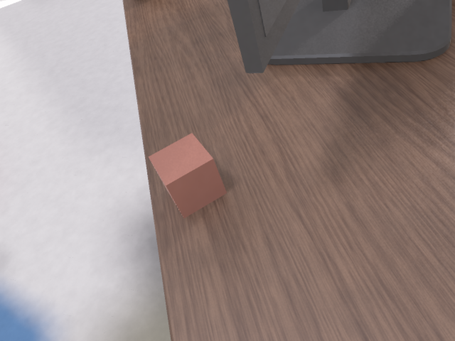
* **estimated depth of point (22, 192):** 179.9 cm
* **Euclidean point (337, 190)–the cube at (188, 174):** 9.5 cm
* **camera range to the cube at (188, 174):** 24.1 cm
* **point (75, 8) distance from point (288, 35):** 374.9 cm
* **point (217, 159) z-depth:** 29.3 cm
